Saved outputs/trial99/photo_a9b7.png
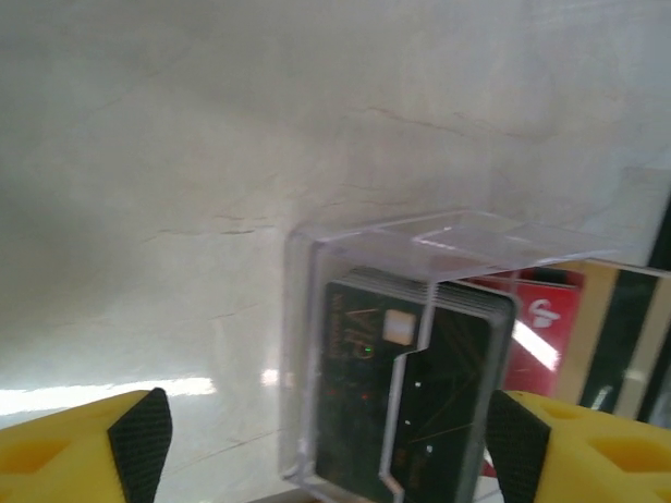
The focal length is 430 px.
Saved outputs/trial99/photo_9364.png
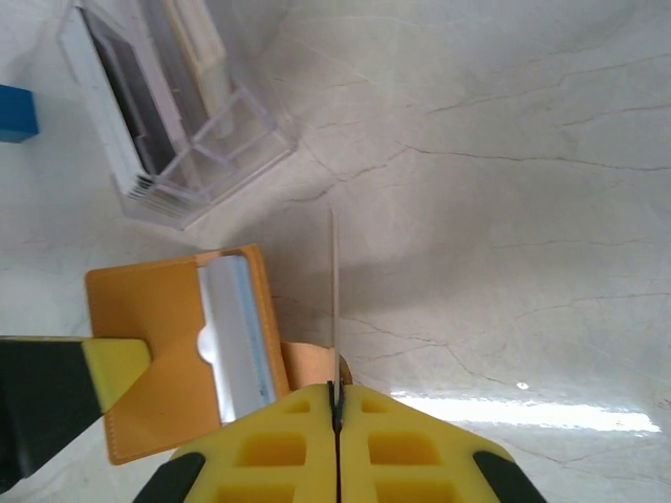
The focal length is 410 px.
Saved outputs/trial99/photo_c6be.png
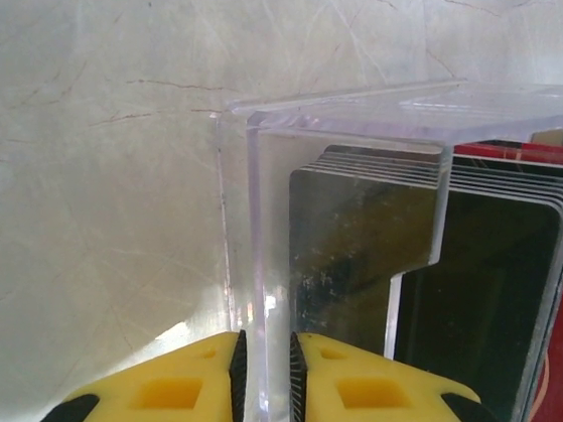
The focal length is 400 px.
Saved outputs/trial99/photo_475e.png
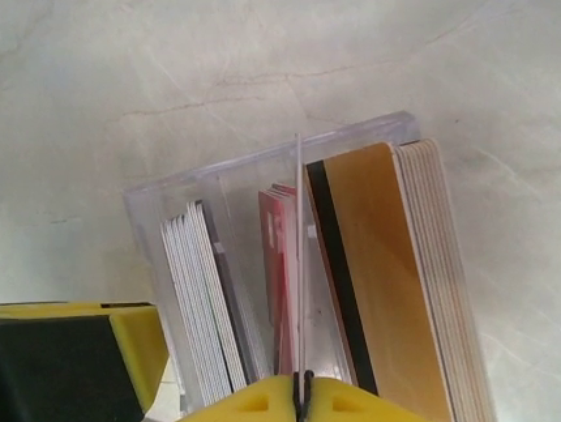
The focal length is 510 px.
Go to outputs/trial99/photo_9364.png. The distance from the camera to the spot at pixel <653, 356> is 144 millimetres.
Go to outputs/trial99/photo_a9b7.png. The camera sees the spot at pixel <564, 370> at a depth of 168 millimetres.
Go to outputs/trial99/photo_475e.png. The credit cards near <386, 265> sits 126 millimetres from the camera.
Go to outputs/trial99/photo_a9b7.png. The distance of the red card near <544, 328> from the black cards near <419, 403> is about 53 millimetres.
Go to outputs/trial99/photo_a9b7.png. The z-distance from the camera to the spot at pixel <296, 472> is 178 millimetres.
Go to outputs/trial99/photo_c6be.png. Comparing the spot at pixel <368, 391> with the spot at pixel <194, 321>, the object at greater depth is the spot at pixel <194, 321>.
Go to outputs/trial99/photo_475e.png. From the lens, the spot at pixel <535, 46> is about 168 millimetres away.
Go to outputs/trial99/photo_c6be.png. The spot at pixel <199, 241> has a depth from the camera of 95 millimetres.
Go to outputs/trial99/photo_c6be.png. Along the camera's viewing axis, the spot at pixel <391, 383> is 69 millimetres out.
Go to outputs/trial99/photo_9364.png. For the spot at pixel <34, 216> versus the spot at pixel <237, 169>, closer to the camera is the spot at pixel <237, 169>.
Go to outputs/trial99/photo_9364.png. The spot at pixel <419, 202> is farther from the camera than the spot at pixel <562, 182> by 26 millimetres.
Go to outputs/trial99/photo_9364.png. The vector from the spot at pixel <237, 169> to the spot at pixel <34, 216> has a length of 207 millimetres.
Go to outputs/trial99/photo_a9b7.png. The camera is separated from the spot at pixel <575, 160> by 252 millimetres.
